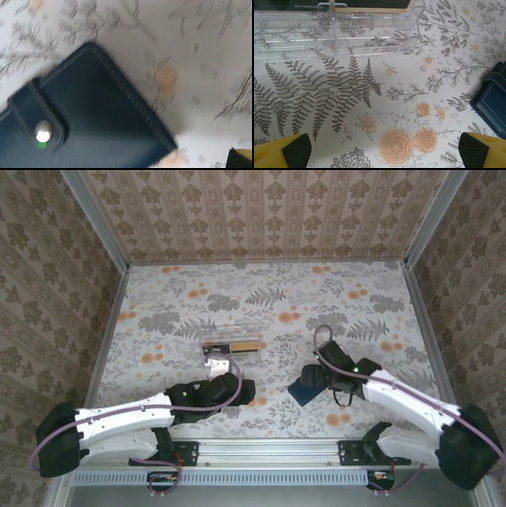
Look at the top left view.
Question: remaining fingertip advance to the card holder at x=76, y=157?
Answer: 3.7cm

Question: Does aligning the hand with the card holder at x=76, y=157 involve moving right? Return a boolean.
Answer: False

